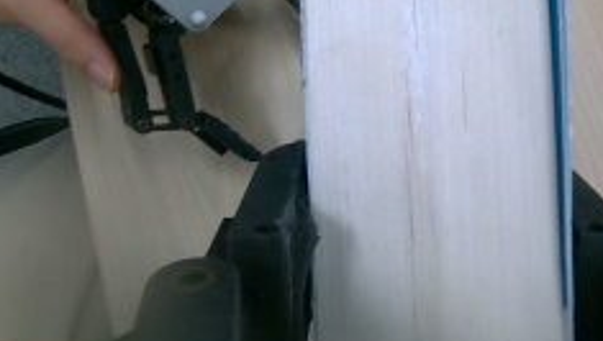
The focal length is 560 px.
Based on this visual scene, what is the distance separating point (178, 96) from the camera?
0.904ft

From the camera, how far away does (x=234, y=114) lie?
332 mm

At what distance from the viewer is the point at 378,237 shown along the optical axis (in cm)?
8.2

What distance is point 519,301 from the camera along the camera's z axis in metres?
0.074

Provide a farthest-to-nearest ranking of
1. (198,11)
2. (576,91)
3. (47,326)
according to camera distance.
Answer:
(47,326), (576,91), (198,11)

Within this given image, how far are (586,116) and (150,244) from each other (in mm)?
260

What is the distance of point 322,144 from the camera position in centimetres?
8.6

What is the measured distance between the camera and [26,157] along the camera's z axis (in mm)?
433

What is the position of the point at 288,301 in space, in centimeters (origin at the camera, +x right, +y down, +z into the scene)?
(-0.1, 1.8, 7.7)

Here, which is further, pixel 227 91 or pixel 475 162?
pixel 227 91

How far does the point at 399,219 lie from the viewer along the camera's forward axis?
0.081 m

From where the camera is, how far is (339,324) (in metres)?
0.084

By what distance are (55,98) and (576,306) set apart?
2.038 feet

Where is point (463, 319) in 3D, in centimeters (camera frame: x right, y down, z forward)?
(2.3, 2.1, 7.7)

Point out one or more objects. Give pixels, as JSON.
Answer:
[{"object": "page block", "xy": [429, 103]}]

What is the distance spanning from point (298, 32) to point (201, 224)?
0.128m

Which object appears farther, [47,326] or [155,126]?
[47,326]

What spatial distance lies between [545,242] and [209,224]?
10.33 inches
